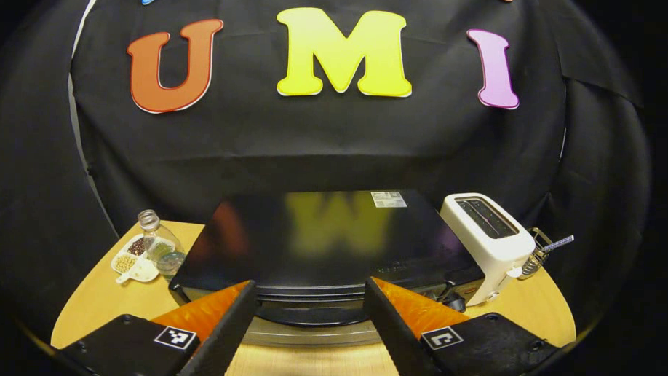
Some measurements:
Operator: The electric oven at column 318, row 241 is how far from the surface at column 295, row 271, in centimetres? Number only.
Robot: 5.1
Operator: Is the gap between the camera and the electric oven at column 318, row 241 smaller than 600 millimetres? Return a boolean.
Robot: True
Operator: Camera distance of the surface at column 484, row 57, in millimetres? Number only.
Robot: 453
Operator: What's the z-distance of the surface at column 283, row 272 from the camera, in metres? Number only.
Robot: 0.199
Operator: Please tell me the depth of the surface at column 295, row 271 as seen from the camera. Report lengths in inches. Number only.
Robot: 7.9
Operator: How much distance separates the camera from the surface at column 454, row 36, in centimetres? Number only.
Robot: 44.5
